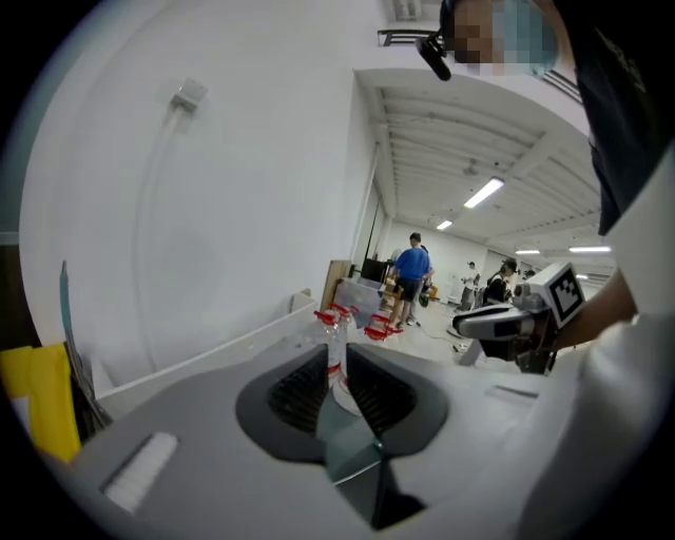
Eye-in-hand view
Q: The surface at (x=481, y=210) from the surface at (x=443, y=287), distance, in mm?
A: About 2928 millimeters.
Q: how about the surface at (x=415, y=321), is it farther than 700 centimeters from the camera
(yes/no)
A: No.
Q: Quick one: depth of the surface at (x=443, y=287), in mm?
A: About 4963 millimeters.
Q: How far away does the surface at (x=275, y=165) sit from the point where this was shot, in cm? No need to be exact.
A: About 61 centimeters.
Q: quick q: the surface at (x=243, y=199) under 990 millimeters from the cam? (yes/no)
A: Yes.
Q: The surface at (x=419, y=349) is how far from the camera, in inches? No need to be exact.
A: About 81 inches.
